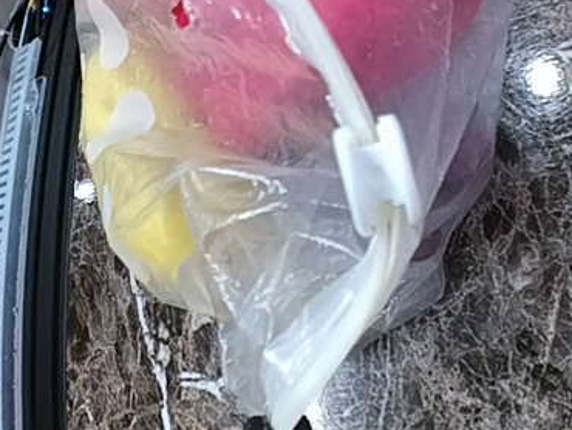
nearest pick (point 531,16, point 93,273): point 531,16
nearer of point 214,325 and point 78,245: point 214,325
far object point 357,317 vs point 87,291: point 87,291
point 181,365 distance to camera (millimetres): 300
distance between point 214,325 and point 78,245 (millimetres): 139
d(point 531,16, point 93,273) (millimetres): 317
